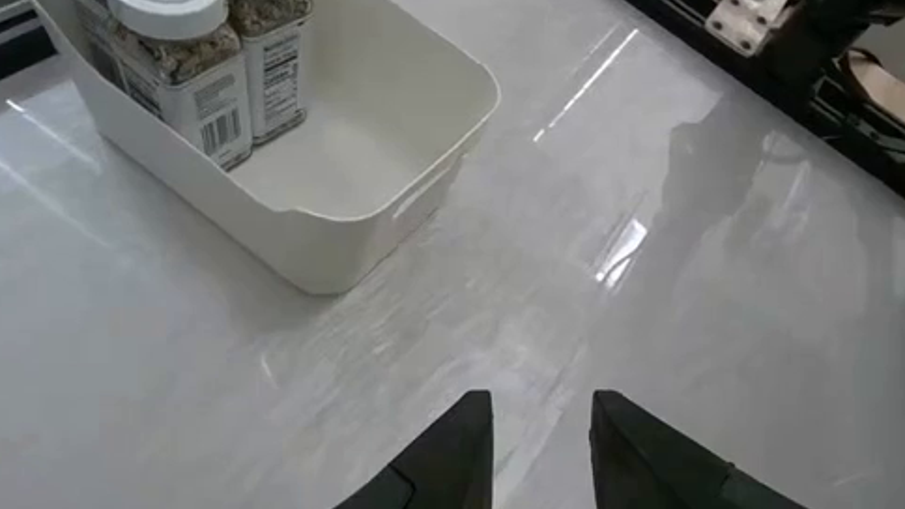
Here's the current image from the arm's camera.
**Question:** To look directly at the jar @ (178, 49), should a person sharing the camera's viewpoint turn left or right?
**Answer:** left

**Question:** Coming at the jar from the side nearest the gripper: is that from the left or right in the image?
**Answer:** right

